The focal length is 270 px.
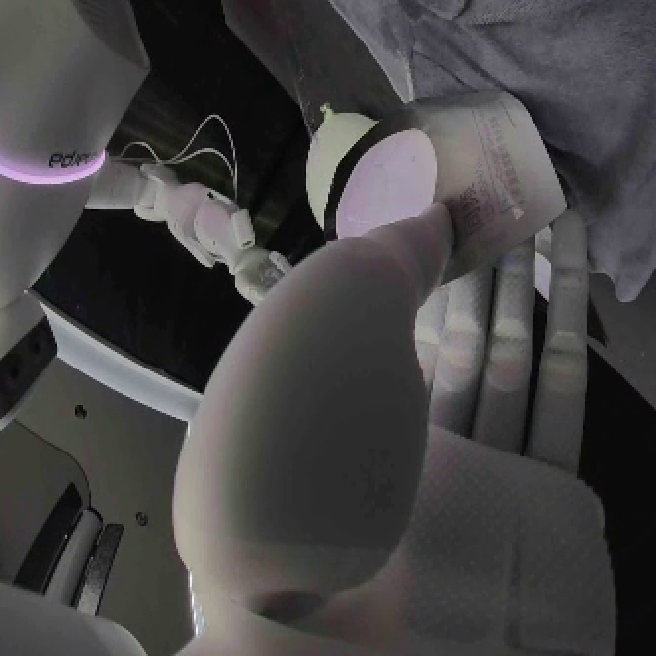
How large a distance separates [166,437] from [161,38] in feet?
6.054

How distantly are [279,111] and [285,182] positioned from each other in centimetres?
31.5

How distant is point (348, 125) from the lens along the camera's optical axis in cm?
31.2

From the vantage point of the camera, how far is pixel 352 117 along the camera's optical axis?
31.4 centimetres

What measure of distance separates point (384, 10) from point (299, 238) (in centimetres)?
144.9

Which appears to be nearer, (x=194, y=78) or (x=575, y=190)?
(x=575, y=190)

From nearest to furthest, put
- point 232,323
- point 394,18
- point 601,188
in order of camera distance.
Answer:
point 601,188 < point 394,18 < point 232,323

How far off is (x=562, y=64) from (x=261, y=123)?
1.445 m

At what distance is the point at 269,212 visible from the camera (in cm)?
146.3

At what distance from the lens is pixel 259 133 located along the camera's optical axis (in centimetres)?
124.4

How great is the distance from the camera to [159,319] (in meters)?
1.554

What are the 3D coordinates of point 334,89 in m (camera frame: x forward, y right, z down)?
(0.355, 0.002, -0.300)

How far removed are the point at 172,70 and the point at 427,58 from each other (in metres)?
1.514

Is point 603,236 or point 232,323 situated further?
point 232,323

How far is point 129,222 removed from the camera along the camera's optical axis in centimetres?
117.7

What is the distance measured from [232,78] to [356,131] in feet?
4.128

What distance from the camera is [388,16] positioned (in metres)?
0.143

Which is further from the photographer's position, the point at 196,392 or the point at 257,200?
the point at 196,392

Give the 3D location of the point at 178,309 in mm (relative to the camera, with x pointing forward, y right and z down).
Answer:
(1542, -929, -74)

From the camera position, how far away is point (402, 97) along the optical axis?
22.4 cm

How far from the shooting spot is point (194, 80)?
106.2 cm

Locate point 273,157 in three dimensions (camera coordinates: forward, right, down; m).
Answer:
(1.298, -0.308, -0.717)

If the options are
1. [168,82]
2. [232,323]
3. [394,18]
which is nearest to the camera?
[394,18]
